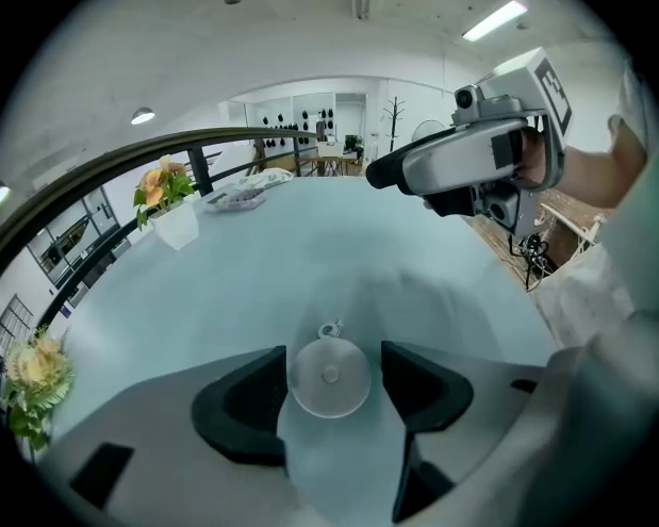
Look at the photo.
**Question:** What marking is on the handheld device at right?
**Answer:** It has a black-and-white square marker pattern on its white panel.

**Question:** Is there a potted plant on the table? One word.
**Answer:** Yes

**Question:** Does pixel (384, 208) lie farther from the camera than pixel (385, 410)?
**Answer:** Yes

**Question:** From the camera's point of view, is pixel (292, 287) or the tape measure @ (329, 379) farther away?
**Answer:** Pixel (292, 287)

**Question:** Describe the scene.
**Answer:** A gripper with dark fingertips is positioned over a pale blue-grey table, with a round translucent object between its fingers. On the right, a person holds another gripper device, and flowers stand to the left. Behind the table is a bright white room with a dark railing and some furniture further back.

